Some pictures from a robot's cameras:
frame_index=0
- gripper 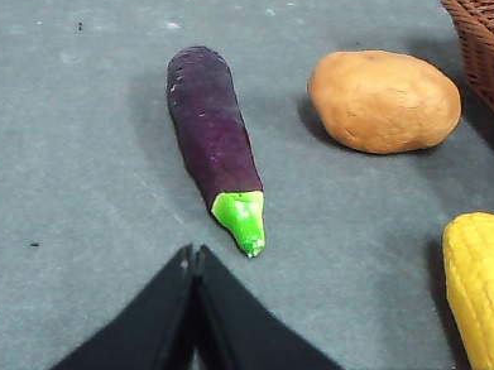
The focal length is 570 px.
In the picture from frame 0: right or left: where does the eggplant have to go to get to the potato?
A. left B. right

B.

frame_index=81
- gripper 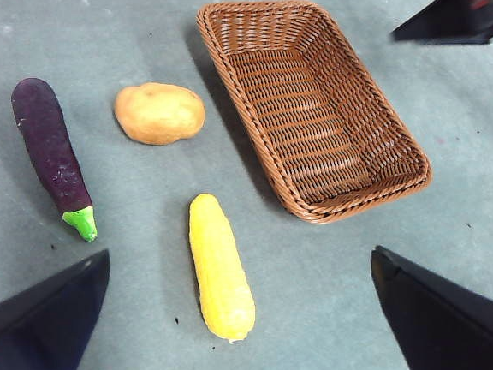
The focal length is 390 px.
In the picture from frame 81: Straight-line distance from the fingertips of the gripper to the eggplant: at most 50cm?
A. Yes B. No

A.

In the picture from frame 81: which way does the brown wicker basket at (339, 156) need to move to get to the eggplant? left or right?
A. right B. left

B.

